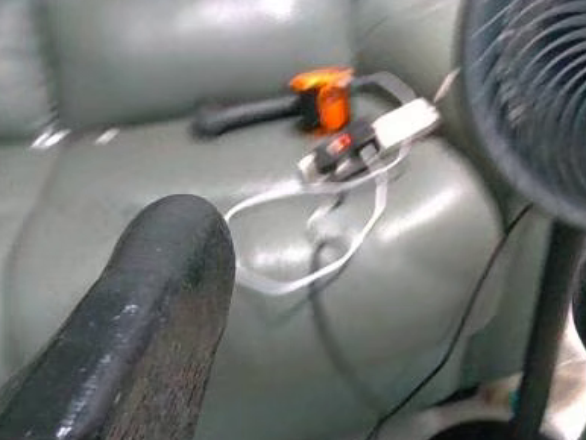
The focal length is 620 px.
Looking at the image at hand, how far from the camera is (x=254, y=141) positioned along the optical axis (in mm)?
946

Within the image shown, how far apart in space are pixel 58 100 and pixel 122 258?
1.04m

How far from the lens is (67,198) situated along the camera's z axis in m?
0.85

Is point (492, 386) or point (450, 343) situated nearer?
point (450, 343)

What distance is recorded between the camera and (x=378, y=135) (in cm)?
81.8

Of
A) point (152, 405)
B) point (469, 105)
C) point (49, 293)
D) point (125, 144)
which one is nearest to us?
point (152, 405)

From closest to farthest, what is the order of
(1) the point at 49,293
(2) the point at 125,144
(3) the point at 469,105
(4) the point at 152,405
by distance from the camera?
(4) the point at 152,405
(3) the point at 469,105
(1) the point at 49,293
(2) the point at 125,144

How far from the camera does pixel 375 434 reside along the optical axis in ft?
3.15

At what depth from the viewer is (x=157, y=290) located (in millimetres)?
73

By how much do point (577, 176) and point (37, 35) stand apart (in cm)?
90.7

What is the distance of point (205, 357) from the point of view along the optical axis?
9.3 cm

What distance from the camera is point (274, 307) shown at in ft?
2.23

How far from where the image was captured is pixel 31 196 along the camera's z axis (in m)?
0.86

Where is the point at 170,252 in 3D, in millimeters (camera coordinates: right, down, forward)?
(-15, 4, 82)

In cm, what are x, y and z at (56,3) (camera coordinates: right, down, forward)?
(-37.4, -34.6, 103.4)

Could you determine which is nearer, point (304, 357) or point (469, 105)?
point (469, 105)

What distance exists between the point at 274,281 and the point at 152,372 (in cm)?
61.5

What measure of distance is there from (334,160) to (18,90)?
539mm

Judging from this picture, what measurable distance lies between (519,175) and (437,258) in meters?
0.28

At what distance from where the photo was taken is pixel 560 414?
3.165 feet

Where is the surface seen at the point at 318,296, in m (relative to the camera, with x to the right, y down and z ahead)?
(0.029, 0.085, 0.683)

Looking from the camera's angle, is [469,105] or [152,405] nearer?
[152,405]

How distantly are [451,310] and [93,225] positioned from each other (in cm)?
43.9
